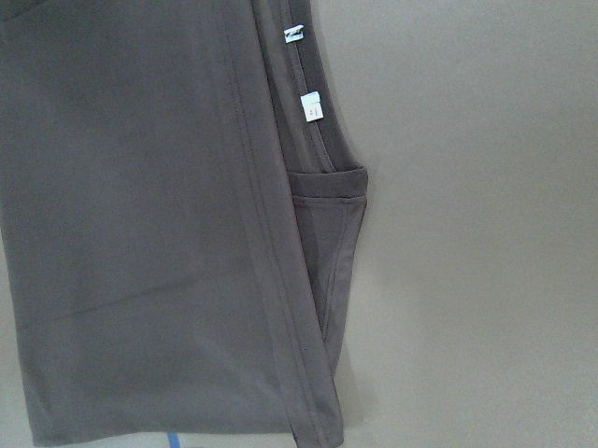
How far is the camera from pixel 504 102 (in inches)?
10.43

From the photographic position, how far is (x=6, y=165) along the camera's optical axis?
40.3 centimetres

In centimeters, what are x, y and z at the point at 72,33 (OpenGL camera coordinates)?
(-19.7, 16.4, -37.2)

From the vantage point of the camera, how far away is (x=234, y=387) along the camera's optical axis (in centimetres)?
33.1

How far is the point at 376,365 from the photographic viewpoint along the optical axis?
0.295m

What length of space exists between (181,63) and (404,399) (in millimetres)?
296

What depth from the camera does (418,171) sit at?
0.283m

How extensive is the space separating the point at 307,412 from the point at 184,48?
0.948 feet

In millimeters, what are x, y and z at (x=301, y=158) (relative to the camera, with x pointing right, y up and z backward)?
(1, 46, -307)

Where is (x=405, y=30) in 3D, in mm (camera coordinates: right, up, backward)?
(69, 126, -282)

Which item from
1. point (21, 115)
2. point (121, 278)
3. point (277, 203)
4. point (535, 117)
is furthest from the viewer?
point (21, 115)

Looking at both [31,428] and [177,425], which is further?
[31,428]

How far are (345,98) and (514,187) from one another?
0.404ft

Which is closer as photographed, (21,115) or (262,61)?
(262,61)

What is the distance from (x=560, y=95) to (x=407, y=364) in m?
0.192

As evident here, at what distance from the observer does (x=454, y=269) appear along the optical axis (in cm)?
27.8

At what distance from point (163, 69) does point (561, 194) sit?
0.296 meters

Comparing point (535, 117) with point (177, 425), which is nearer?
point (535, 117)

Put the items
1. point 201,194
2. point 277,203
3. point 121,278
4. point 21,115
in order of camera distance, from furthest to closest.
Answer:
1. point 21,115
2. point 121,278
3. point 201,194
4. point 277,203

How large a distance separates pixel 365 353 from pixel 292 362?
0.054m

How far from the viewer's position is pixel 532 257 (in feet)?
0.862

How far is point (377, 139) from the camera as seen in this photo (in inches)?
11.46

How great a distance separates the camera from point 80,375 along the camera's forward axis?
378mm
